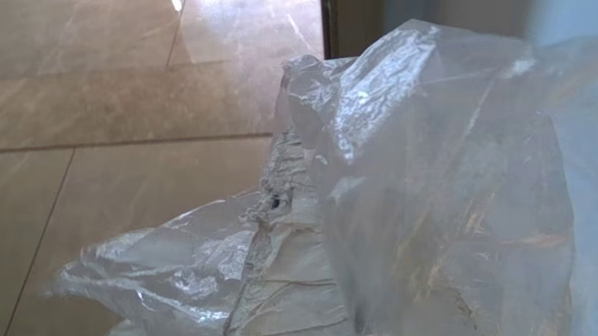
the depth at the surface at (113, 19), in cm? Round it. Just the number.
142

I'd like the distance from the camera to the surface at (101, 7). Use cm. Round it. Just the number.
147

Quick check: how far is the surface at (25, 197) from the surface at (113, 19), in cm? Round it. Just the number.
61

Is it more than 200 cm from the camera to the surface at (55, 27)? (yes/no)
no

